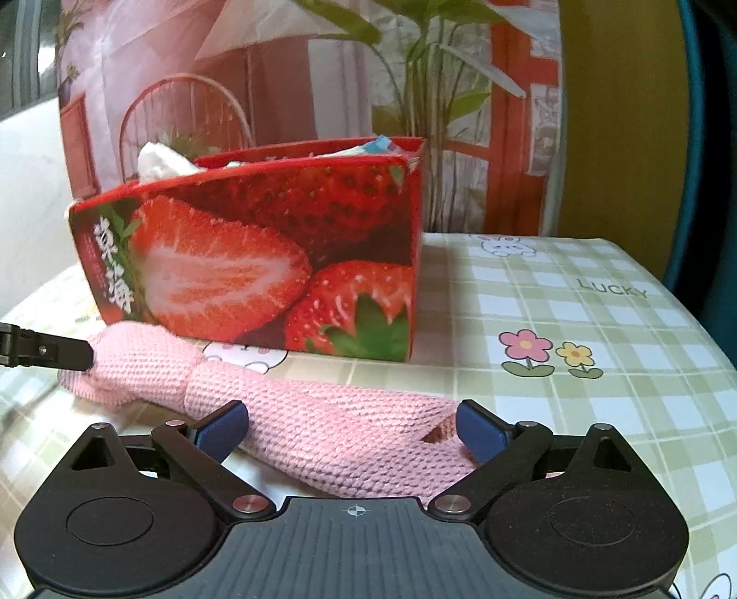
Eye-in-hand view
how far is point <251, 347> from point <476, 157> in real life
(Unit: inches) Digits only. 17.2
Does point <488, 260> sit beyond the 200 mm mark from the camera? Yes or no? Yes.
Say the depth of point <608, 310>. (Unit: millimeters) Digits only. 253
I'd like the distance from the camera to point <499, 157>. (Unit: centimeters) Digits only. 44.4
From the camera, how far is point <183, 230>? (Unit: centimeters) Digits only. 20.3
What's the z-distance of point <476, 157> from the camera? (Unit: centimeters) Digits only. 46.3
